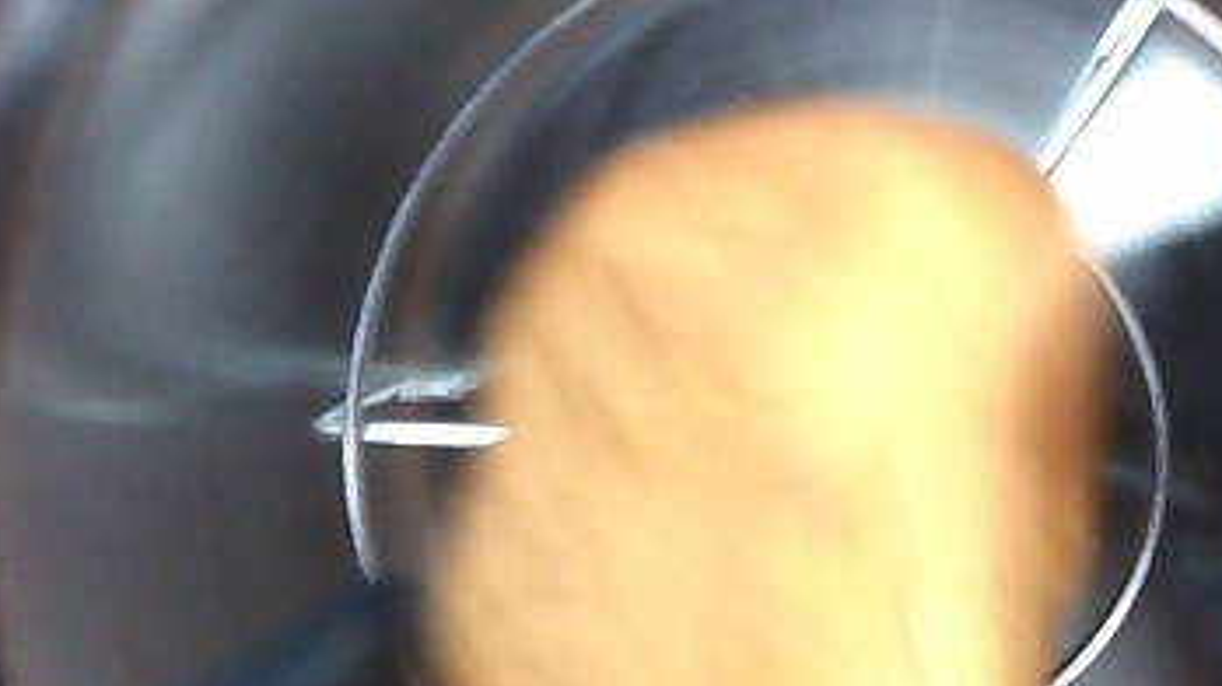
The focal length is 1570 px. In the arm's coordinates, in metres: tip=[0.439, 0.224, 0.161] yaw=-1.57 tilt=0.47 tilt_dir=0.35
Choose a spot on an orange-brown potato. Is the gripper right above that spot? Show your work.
Orange-brown potato: at (758, 568)
Going straight down, the gripper lands at: (797, 622)
Gap right in the picture ≈ 0.000 m
Gap up in the picture ≈ 0.006 m
Picture right, in the arm's axes = (cos(yaw), sin(yaw)) = (cos(-1.57), sin(-1.57)) = (0.001, -1.000)
Picture up, in the arm's axes = (-sin(yaw), cos(yaw)) = (1.000, 0.001)
Move = gap right * picture right + gap up * picture up = 0.000 * (0.001, -1.000) + 0.006 * (1.000, 0.001) = (0.006, 0.000) m
New position = tip + move = (0.439, 0.224) + (0.006, 0.000) = (0.445, 0.224) m
Length of the move = sqrt(0.006^2 + 0.000^2) = 0.006 m
Lined up (within 0.02 m)? 0.006 < 0.02, so yes
